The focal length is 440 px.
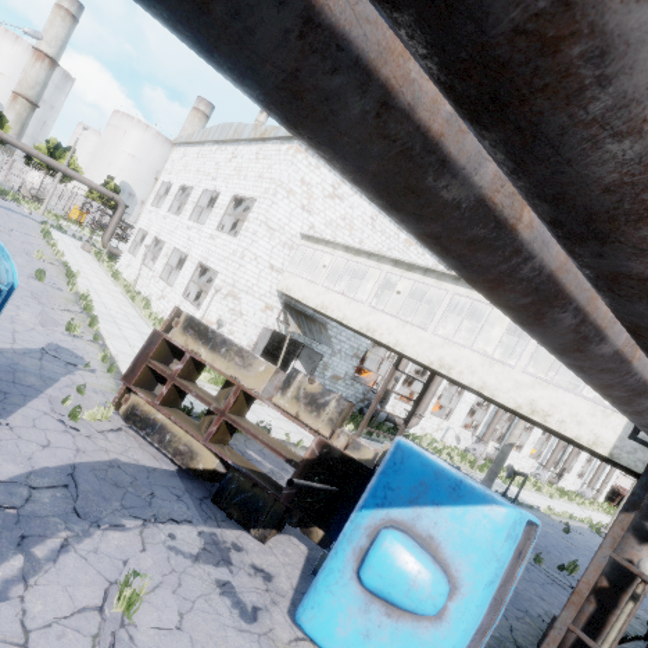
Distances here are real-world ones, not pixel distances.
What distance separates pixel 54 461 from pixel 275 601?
4303 millimetres

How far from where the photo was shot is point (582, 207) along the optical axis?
1223 millimetres

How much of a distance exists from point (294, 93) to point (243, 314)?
20454 millimetres

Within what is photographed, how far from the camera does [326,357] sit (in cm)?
2556

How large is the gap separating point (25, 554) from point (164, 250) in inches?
978

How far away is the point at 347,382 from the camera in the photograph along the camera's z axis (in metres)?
27.2

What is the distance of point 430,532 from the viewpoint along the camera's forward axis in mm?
5637

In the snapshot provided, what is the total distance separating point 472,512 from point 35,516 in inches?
228

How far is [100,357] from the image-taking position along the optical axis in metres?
13.0

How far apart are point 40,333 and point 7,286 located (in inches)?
205

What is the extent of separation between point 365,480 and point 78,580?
4720 millimetres

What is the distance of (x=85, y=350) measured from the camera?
13.1m

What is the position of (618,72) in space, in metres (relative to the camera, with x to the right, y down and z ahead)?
(0.54, -0.46, 0.86)

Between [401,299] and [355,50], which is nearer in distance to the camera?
[355,50]

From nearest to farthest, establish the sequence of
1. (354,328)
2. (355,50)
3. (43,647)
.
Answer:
(355,50) < (43,647) < (354,328)

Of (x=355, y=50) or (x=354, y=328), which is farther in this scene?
(x=354, y=328)

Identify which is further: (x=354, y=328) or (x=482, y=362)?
(x=354, y=328)

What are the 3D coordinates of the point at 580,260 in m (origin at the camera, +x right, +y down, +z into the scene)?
(0.86, -0.21, 1.56)

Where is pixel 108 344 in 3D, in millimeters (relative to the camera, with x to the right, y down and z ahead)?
(-7348, 713, 14601)

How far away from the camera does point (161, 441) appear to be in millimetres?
9240

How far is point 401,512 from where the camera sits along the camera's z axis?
577 cm

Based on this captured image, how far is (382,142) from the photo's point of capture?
164cm

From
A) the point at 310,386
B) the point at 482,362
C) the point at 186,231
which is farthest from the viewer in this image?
the point at 186,231
